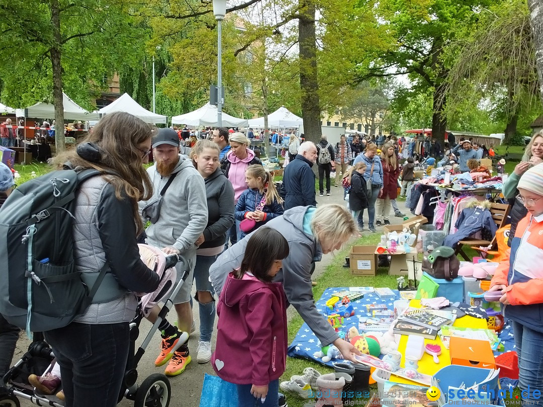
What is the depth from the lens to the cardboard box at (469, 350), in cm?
311.5
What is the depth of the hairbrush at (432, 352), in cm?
339.1
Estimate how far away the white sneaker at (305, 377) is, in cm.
347.3
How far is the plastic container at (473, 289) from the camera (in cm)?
465.6
